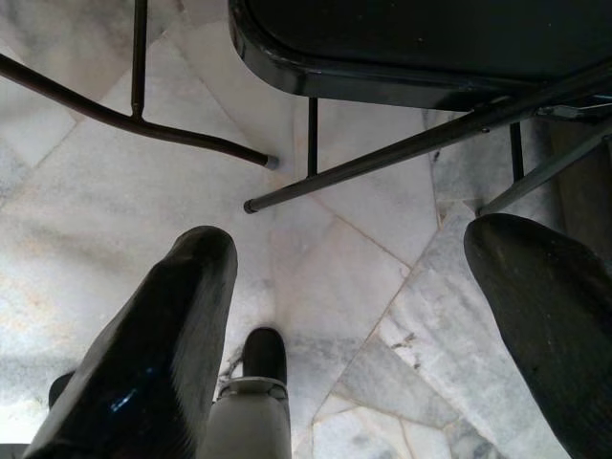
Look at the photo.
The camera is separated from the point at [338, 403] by 63.9 centimetres.
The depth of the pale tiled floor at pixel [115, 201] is 65.5 centimetres.
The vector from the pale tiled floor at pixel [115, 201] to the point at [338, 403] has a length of 50.6 centimetres.
